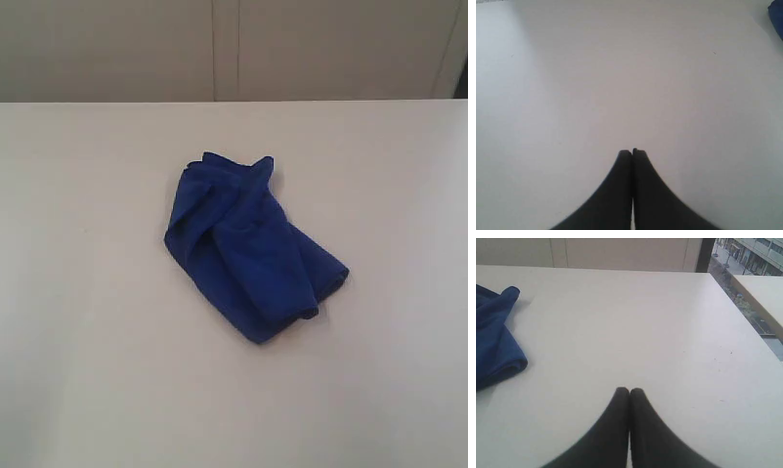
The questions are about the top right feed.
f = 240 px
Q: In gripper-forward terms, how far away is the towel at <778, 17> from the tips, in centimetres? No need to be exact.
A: About 35 centimetres.
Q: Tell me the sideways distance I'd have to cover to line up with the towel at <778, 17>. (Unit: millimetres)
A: Right 262 millimetres.
